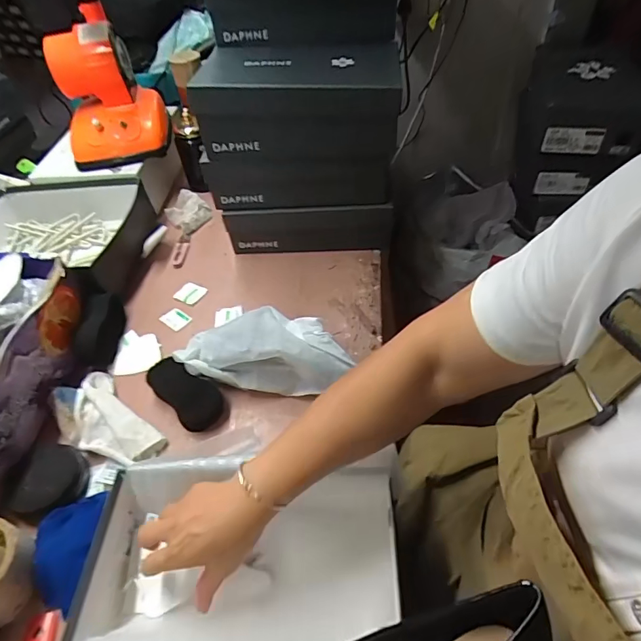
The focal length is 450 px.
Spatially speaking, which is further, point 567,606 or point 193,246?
point 193,246

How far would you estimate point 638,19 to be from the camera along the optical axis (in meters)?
0.875

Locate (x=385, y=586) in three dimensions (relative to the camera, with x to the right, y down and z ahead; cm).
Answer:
(6.7, 27.2, 46.0)

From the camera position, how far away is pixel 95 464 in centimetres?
59.0

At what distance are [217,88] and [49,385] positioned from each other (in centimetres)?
47.6

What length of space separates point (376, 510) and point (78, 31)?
35.72 inches

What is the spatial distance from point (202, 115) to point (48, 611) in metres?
0.634

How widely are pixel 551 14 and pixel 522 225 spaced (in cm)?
47.6

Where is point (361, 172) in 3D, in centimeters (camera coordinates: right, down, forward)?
(6.6, -23.8, 72.5)

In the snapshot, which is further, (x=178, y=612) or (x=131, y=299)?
(x=131, y=299)

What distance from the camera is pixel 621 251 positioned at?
23.3 centimetres

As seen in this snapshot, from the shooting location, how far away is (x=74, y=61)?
2.648ft

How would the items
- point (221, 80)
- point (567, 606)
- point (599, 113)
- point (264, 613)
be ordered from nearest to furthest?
point (567, 606)
point (264, 613)
point (221, 80)
point (599, 113)

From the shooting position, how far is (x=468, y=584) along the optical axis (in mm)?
464

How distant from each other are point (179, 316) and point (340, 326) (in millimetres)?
266

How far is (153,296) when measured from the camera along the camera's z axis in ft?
2.604

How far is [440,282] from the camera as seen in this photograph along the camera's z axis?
95.6 centimetres

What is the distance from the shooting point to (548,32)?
1.008m

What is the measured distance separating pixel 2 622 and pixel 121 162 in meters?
0.745

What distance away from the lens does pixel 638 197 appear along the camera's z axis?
0.226 metres

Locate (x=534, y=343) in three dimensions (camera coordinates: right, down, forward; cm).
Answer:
(14.5, 1.5, 30.5)

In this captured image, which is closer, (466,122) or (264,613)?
(264,613)

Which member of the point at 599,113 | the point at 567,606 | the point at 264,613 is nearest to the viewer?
the point at 567,606
